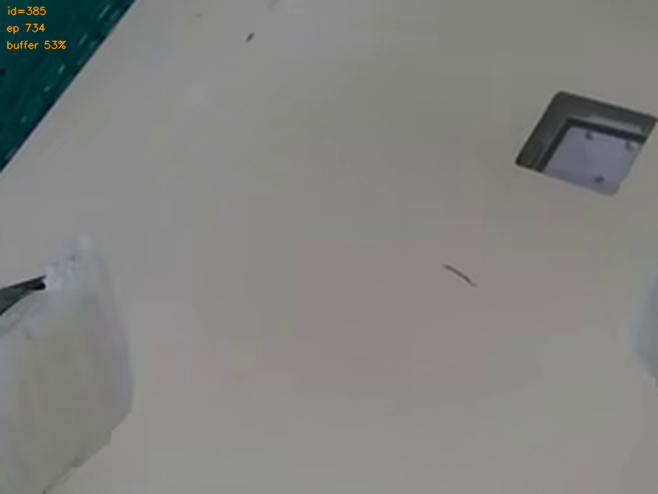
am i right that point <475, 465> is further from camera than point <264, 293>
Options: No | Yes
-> No
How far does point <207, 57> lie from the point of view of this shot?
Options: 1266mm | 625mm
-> 625mm
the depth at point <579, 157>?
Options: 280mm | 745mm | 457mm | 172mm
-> 457mm
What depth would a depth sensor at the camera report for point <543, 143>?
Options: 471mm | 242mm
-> 471mm
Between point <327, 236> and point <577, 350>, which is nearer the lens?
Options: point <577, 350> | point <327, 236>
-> point <577, 350>
